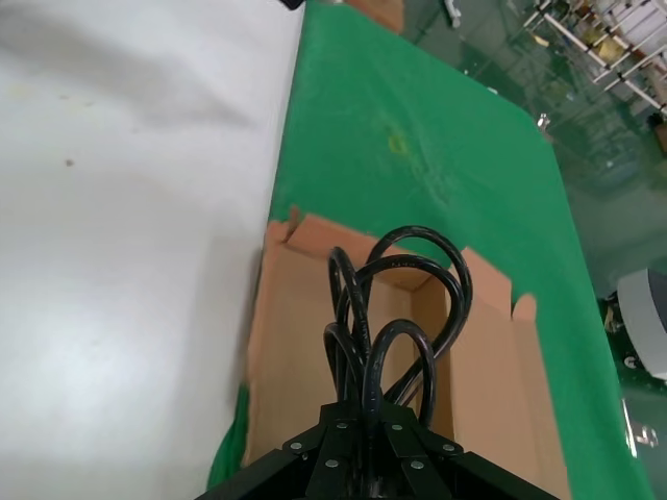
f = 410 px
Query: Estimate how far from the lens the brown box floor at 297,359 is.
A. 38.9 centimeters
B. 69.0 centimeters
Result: A
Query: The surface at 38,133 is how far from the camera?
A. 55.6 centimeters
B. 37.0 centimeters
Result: B
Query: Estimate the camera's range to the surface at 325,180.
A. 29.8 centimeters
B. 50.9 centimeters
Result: B
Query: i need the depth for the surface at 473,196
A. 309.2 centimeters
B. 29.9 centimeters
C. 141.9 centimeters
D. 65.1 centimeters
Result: D
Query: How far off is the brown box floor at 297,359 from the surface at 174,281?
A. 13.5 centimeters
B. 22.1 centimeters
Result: A
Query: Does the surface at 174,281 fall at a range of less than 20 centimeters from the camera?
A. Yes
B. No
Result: B
